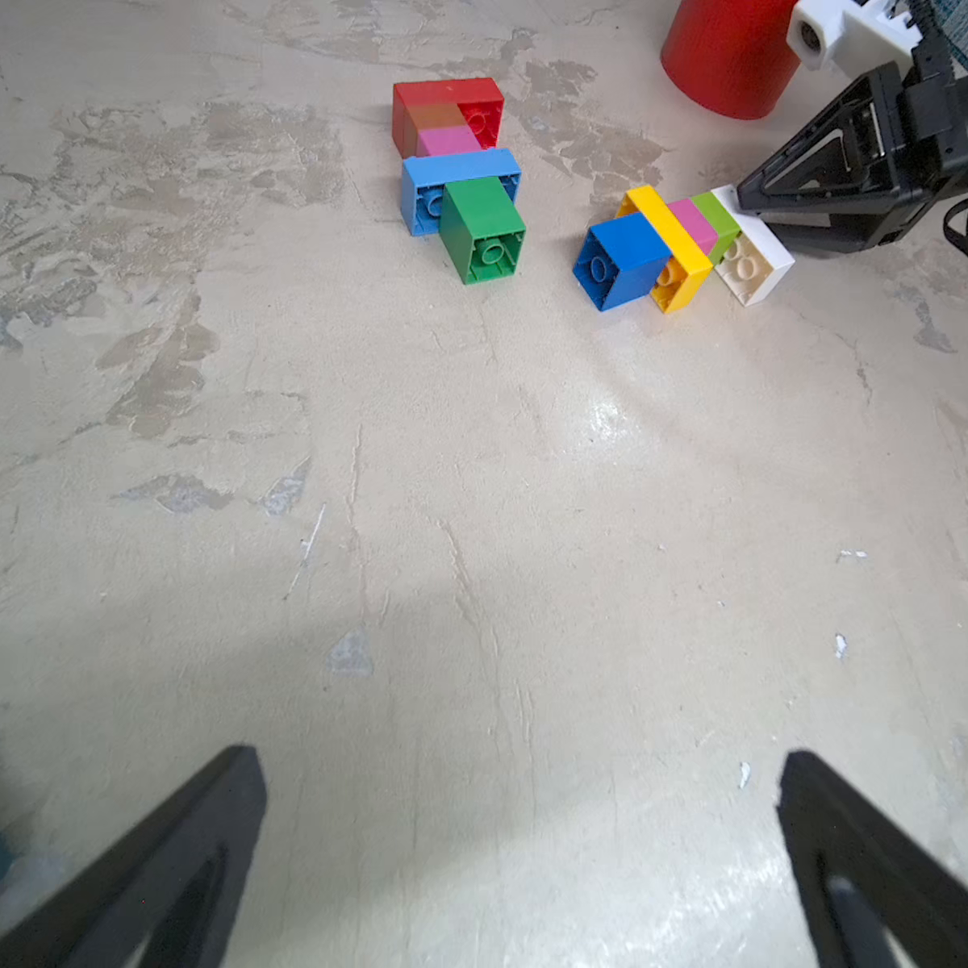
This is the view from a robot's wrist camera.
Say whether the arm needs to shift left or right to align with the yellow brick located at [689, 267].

right

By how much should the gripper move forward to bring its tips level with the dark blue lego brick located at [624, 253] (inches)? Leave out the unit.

9.7

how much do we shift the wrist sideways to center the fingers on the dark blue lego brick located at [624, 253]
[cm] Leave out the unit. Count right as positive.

5.2

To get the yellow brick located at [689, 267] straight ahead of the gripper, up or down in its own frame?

up

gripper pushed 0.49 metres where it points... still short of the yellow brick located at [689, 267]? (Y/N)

N

